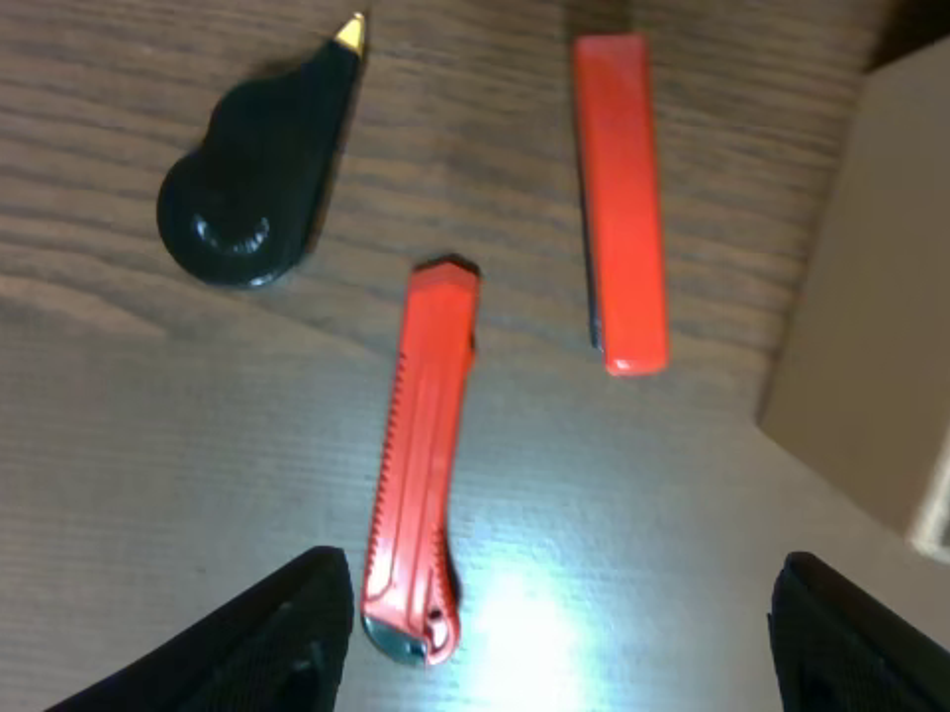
The left/right displacement of the container at pixel 919,297 relative to the tool tip is 9.9 centimetres right.
In the gripper's own frame, the container at pixel 919,297's up/down displacement from the approach line is 1.0 centimetres up.
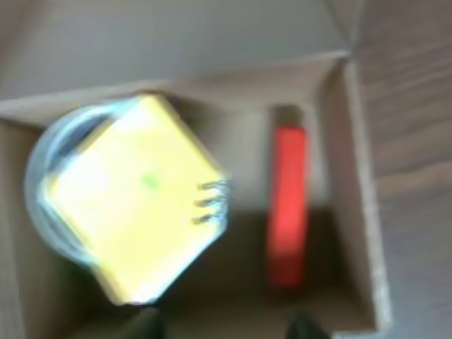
The left/right displacement of the yellow block relative to the tool tip is 4.3 centimetres left.
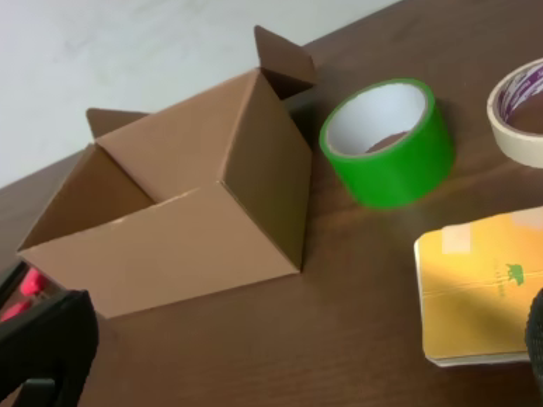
The left/right displacement of the green tape roll relative to the tool tip is 5.4 centimetres right.
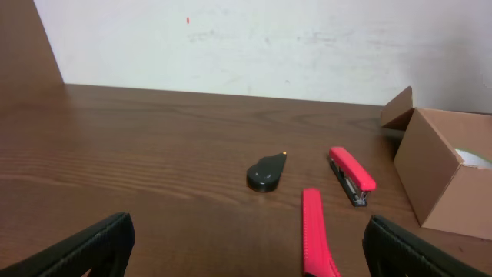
The left/right displacement of the red cutter at pixel 315,231 relative to the tool tip is 7.4 centimetres right.
